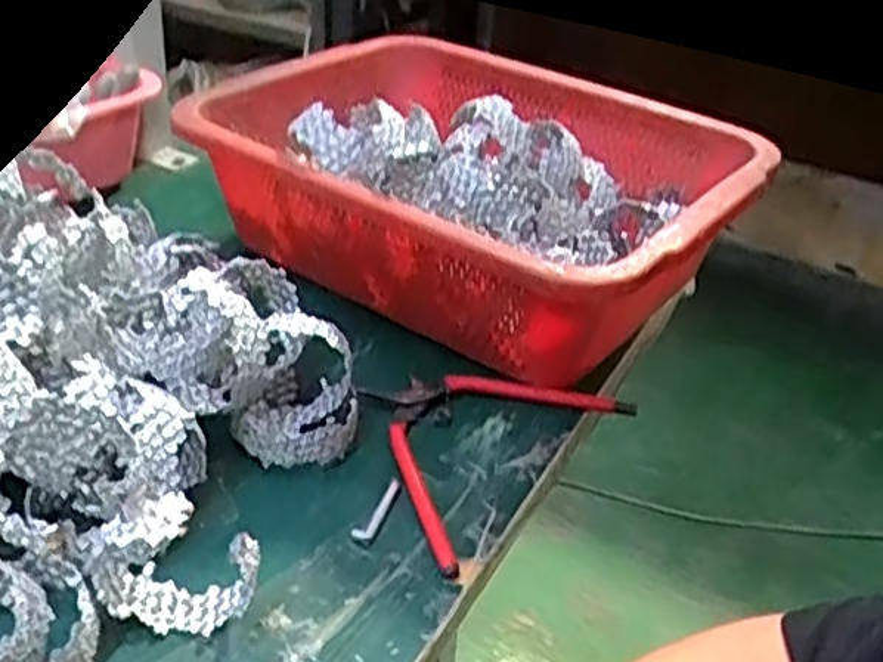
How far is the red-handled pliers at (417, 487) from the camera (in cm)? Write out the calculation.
Opposite edges: (393, 414), (636, 414)
True span across the line of sight ≈ 13.0 cm
Span in pixels = 636 − 393 = 243 px
Focal length ≈ 910 px
Depth = focal length × true span / span in pixels = 910 × 13.0 / 243 = 48.7 cm
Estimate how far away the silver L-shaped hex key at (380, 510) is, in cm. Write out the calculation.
Opposite edges: (401, 485), (356, 543)
True span across the line of sight ≈ 3.5 cm
Span in pixels = √((401 − 356)² + (543 − 485)²) = 73 px
Depth = focal length × true span / span in pixels = 910 × 3.5 / 73 = 43.6 cm
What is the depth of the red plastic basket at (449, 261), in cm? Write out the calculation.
Opposite edges: (172, 112), (696, 273)
True span across the line of sight ≈ 36.4 cm
Span in pixels = √((696 − 172)² + (273 − 112)²) = 548 px
Depth = focal length × true span / span in pixels = 910 × 36.4 / 548 = 60.4 cm
